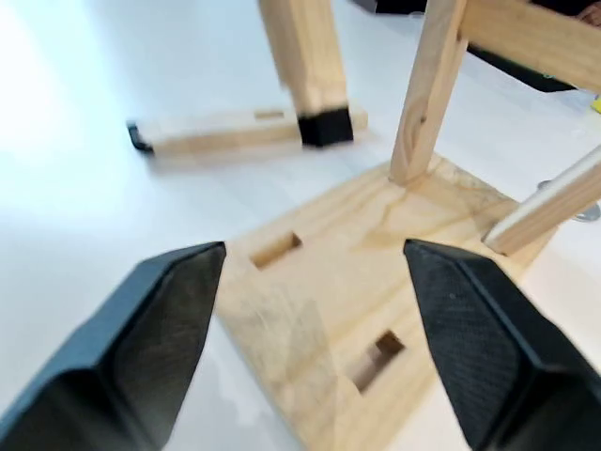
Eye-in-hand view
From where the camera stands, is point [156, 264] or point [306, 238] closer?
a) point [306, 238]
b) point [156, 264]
b)
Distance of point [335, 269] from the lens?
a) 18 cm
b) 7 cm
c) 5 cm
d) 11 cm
a)
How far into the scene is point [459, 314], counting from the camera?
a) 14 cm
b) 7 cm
b)
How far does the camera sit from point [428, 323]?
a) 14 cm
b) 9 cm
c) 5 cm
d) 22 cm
b)
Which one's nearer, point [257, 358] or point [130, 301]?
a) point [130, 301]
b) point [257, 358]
a)
